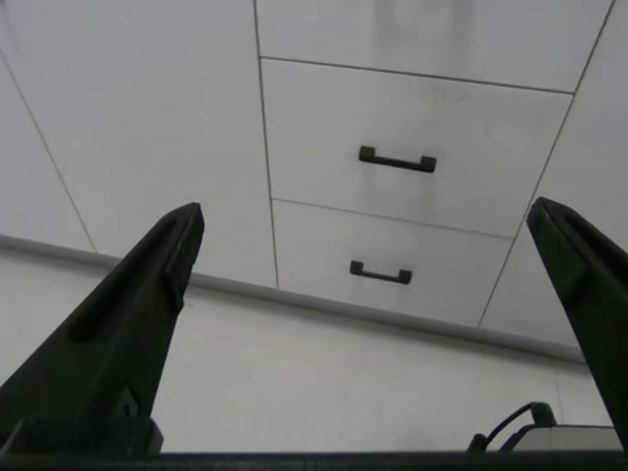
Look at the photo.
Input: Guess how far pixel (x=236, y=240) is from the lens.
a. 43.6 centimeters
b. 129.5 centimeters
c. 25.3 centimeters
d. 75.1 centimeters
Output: d.
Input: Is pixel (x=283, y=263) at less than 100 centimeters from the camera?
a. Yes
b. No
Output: a.
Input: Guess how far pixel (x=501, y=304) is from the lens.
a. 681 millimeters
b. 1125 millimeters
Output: a.
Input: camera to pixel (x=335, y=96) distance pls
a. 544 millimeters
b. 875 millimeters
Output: a.
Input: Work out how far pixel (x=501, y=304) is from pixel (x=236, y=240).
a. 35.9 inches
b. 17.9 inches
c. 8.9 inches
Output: b.
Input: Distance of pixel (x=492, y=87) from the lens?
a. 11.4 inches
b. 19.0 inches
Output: b.
